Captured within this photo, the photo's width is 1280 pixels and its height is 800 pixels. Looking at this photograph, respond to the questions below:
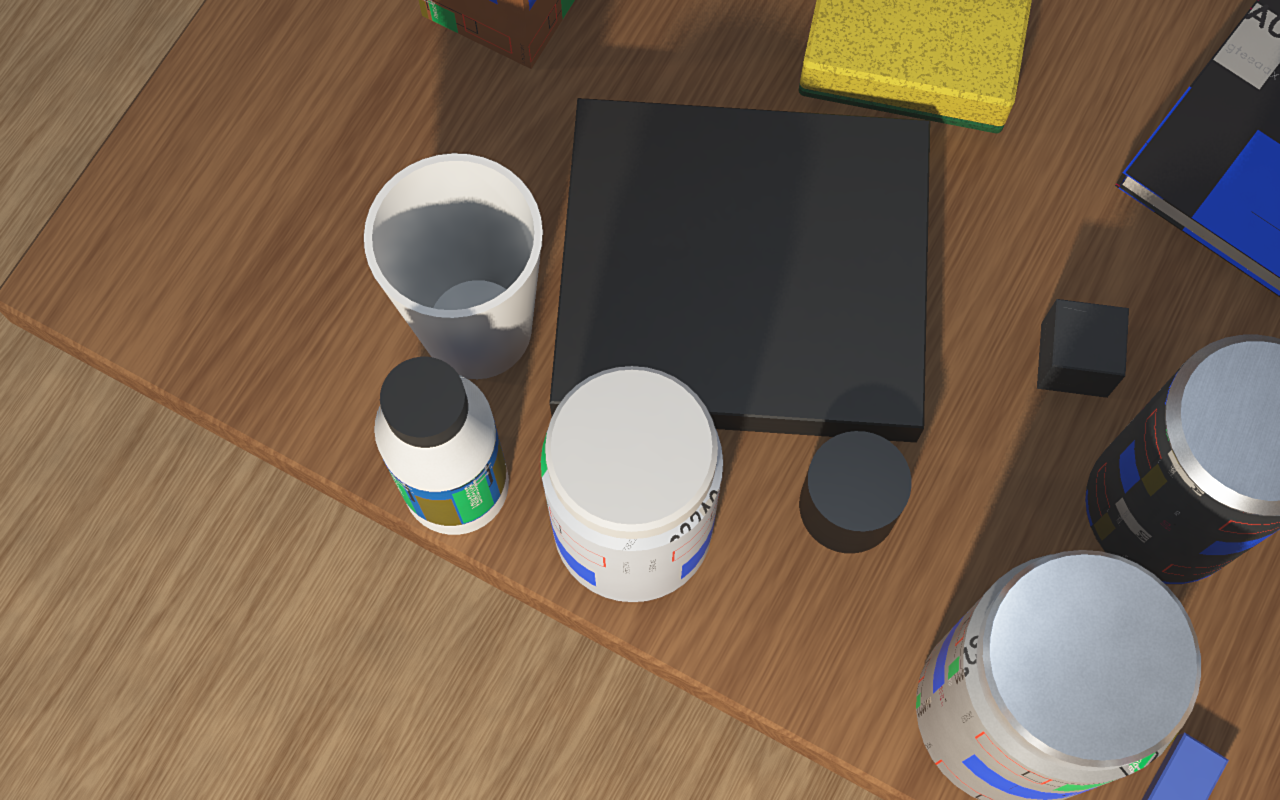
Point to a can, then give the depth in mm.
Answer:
[1195, 465], 589 mm

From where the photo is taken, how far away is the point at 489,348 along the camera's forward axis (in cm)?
68.1

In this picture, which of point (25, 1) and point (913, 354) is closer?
point (913, 354)

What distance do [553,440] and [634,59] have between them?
0.807 feet

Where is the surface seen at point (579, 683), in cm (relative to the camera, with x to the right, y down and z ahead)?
(-4.7, 22.2, 134.2)

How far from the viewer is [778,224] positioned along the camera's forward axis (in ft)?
2.38

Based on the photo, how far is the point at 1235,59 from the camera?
2.485ft

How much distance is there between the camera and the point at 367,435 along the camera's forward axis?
71.8 centimetres

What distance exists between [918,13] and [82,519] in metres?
0.89

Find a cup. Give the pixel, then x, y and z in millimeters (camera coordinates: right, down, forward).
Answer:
(459, 259), at (-76, -59, 717)

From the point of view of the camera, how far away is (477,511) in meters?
0.68

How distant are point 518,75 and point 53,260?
0.719ft

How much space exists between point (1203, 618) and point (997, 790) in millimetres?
128

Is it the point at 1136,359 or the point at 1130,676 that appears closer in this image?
the point at 1130,676

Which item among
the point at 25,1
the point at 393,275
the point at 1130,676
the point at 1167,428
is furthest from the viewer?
the point at 25,1

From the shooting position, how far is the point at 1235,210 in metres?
0.73

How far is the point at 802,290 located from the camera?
71.5 centimetres

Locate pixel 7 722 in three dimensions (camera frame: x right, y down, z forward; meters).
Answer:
(-0.492, 0.251, 1.333)

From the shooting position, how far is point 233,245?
2.445 ft
